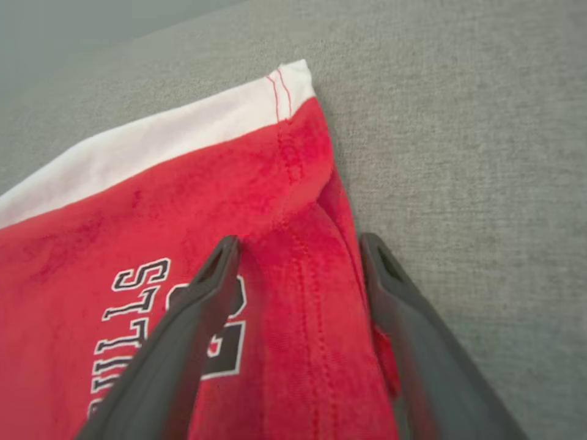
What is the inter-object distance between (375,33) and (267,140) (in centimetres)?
7.3

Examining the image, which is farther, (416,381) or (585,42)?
(585,42)

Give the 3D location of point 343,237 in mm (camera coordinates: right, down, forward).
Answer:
(17, 6, 102)

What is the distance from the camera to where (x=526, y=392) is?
0.244ft

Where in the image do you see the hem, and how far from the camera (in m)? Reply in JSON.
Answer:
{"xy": [319, 201], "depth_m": 0.109}

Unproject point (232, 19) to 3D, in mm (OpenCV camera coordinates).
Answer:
(-38, -126, 186)

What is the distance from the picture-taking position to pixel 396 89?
0.395 ft

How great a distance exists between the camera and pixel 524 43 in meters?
0.11

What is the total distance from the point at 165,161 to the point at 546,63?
154 mm

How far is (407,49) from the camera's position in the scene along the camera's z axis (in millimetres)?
127

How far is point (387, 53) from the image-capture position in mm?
130

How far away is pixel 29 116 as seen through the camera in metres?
0.25

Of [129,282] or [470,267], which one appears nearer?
[470,267]

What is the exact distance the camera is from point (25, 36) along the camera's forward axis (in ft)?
1.81

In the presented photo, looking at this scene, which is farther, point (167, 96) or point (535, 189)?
point (167, 96)

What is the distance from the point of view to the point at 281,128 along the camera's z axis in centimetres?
12.1

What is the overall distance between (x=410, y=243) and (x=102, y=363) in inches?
4.68

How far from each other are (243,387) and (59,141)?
0.22 m
